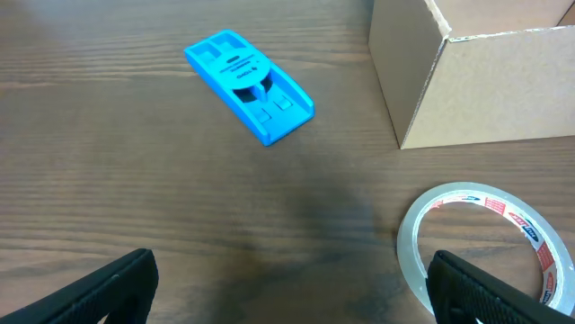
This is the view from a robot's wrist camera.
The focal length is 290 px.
Depth-wise, which is further back, the surface at [429, 127] or the surface at [441, 64]?
The surface at [429, 127] is further.
How long would a straight line from the surface at [441, 64] to the surface at [168, 166] be?
About 20.5 cm apart.
For this image, determine the depth of the surface at [395, 47].
The surface at [395, 47] sits about 21.7 cm away.
Tell me the distance between the camera and the surface at [145, 176].
Roughly 23.3 cm.
Tell me the distance between the camera and the surface at [168, 166].
About 23.6 cm.
What's the camera's distance to the surface at [58, 196]?
22.9 cm or so.
